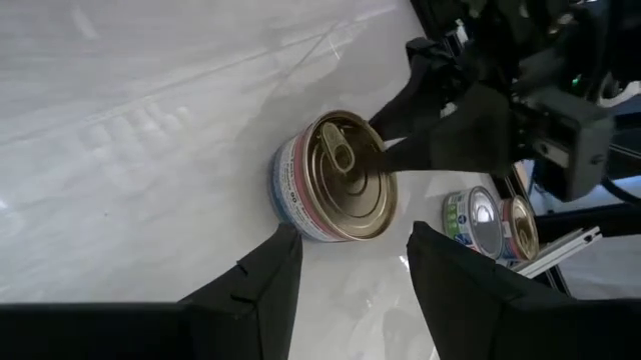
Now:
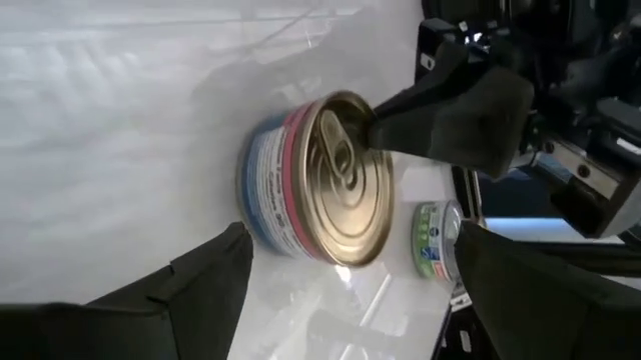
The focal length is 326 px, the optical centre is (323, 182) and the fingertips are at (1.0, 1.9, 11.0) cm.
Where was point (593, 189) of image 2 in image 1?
[554, 162]
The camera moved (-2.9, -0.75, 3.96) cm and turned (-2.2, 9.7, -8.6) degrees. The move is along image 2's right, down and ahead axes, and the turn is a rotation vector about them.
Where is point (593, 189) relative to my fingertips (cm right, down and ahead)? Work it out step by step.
In image 1: (554, 162)
Lens distortion: small
Without the rotation = (554, 162) rotated by (2.2, -9.7, 8.6) degrees = (481, 180)
Shift in x = 481 - 593 = -112 px
Pixels from centre = 481 - 323 = 158 px
Depth = (focal length × move right - pixels from centre × move ahead) / shift = (326 × (-2.9) - 158 × 3.96) / (-112) = (-945.4 - 625.68) / (-112) = -1571.08 / (-112) = 14.0 cm
Right of the camera ≈ 11.8 cm
Down from the camera ≈ 0.3 cm
Offset = (right, down, depth) - fingertips = (11.8, 0.3, 14.0) - (1.0, 1.9, 11.0) = (10.8, -1.6, 3.0) cm
Between the fingers? no
